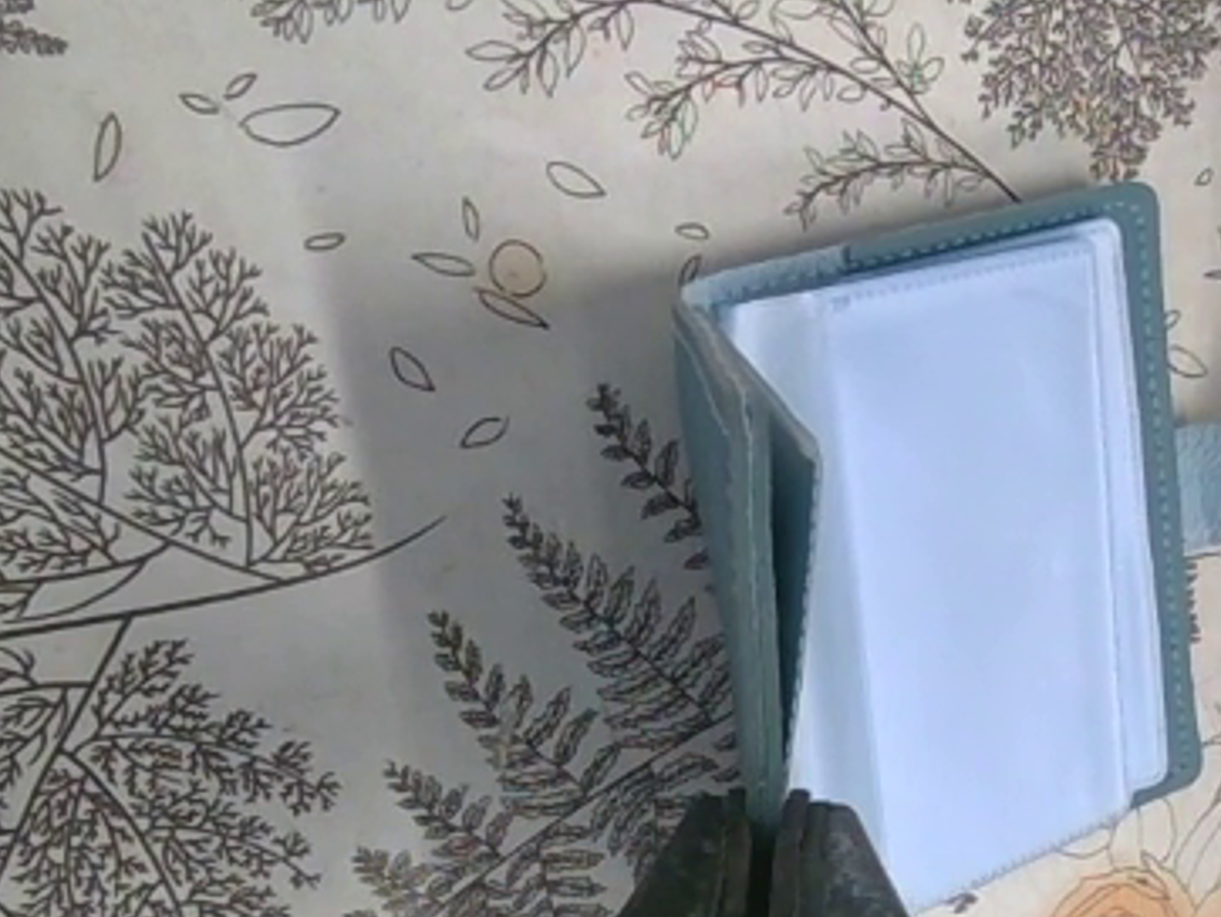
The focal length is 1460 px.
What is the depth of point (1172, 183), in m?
0.239
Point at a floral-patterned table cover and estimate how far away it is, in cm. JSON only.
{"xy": [45, 679], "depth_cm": 16.9}
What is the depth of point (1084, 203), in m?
0.221
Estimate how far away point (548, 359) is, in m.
0.192
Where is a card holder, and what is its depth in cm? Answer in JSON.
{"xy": [959, 493], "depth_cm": 21.4}
